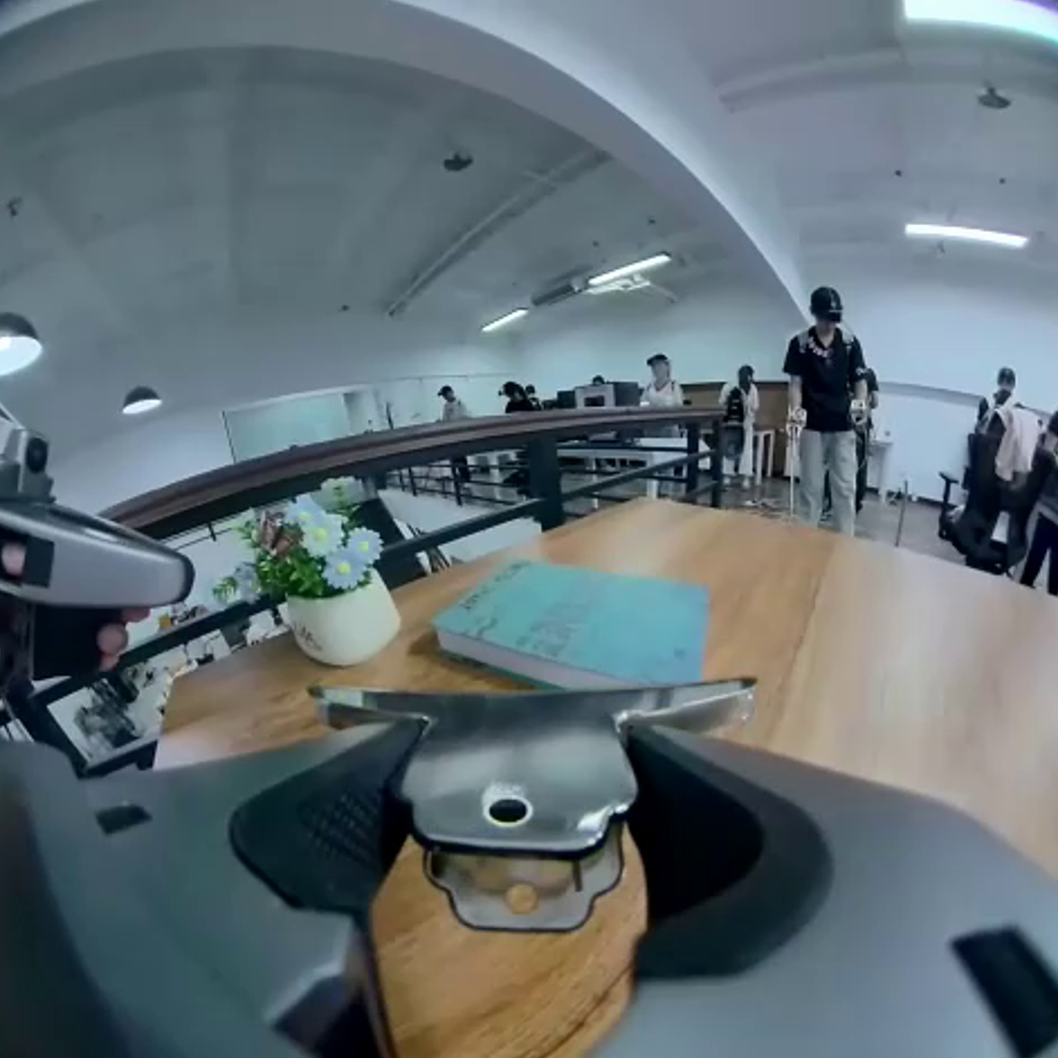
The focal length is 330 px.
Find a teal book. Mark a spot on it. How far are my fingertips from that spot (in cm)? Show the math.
Where the fingertips would meet: at (502, 720), depth ~ 10.7 cm
Teal book: at (580, 623), depth ~ 30.4 cm
Ahead = object depth - fingertip depth = 30.4 - 10.7 = 19.7 cm
Right of the fingertips ~ 6.0 cm
Down from the fingertips ~ 0.3 cm
Distance = sqrt(ahead**2 + right**2 + down**2) = sqrt(19.7**2 + 6.0**2 + 0.3**2) = 20.6 cm
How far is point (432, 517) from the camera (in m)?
4.097
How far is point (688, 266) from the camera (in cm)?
328.9
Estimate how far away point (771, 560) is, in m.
0.449
